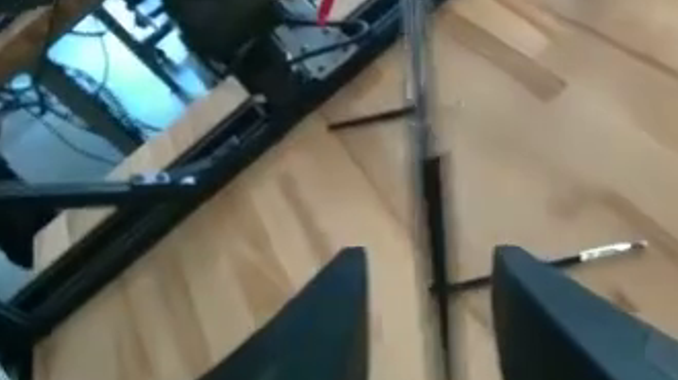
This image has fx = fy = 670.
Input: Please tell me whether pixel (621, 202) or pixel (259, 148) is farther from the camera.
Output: pixel (259, 148)
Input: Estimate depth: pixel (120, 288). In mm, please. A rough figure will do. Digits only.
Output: 674
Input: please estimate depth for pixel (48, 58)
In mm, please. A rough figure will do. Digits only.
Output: 1633
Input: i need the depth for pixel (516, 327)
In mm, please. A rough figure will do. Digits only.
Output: 91
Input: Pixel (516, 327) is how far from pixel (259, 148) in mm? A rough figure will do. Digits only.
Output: 593
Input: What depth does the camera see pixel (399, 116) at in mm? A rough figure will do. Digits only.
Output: 588
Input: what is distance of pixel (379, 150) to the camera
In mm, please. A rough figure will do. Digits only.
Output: 577
